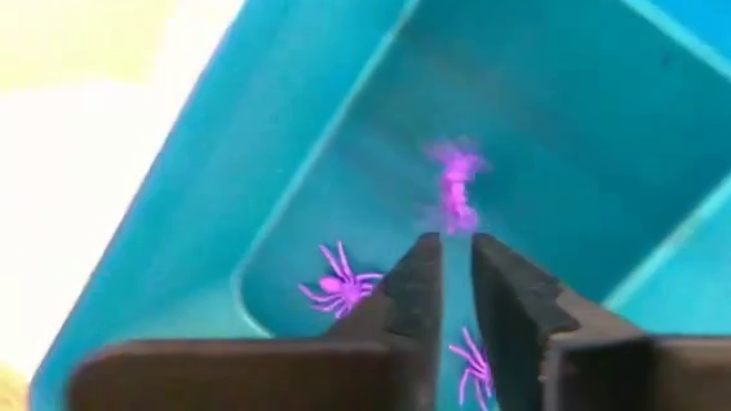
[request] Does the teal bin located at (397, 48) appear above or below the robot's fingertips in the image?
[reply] above
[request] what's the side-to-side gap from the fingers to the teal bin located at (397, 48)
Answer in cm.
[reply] 1.9 cm left
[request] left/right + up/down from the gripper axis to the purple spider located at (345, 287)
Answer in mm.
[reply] 39 mm left, 37 mm down
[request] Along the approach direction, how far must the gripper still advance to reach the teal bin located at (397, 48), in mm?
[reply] 46 mm
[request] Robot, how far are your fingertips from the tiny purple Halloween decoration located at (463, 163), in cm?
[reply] 3.8 cm
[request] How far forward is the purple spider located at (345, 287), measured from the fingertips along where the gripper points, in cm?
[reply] 3.6 cm
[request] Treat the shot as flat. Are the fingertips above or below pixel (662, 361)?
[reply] above
